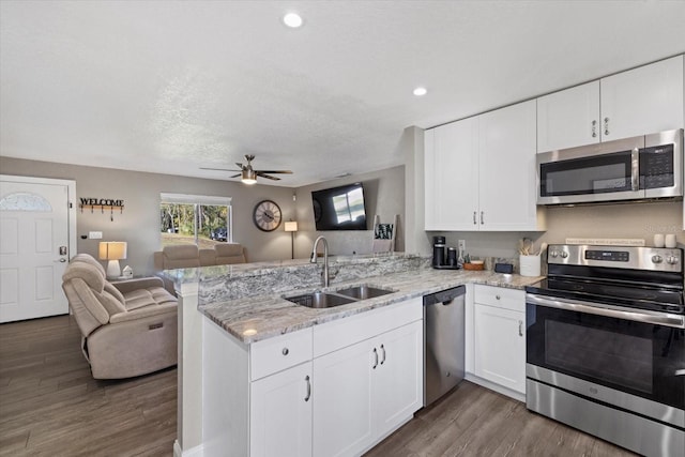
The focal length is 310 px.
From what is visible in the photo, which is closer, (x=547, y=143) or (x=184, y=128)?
(x=547, y=143)

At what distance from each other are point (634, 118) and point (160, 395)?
411 cm

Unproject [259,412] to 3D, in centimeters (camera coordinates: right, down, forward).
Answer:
(-36, 80, 133)

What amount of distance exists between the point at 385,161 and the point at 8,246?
5.69 meters

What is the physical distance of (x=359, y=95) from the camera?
2518 millimetres

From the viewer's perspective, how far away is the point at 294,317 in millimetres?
1558

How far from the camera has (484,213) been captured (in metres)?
2.87

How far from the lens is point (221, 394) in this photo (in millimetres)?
1563

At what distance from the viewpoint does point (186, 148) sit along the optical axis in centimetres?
400

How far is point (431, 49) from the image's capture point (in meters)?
1.86

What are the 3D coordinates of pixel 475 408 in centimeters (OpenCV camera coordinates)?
(100, 134, 228)

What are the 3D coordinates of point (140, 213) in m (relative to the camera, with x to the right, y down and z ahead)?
(-3.69, -0.27, 5.58)

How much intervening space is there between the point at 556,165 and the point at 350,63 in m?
1.77

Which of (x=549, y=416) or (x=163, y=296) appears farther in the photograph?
(x=163, y=296)

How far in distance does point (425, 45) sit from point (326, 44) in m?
0.58

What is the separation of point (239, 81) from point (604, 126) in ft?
8.77

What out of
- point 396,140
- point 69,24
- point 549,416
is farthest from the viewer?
point 396,140

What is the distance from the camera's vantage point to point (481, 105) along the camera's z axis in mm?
2701

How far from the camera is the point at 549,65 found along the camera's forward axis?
6.72 ft

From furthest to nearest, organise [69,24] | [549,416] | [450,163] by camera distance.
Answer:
1. [450,163]
2. [549,416]
3. [69,24]

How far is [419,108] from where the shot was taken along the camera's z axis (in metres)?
2.78

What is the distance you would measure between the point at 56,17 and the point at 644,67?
11.5ft

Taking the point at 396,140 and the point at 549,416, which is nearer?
the point at 549,416
